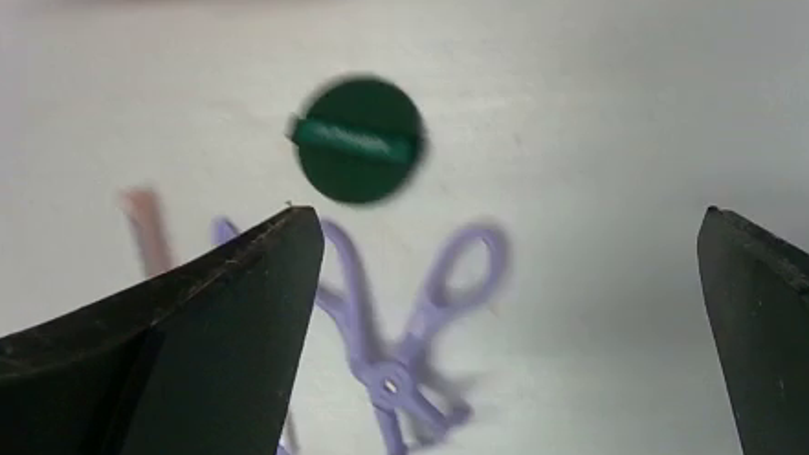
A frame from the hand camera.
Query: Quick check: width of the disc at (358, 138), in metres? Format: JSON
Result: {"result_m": 0.053}
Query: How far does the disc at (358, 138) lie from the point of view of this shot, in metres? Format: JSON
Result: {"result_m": 0.290}
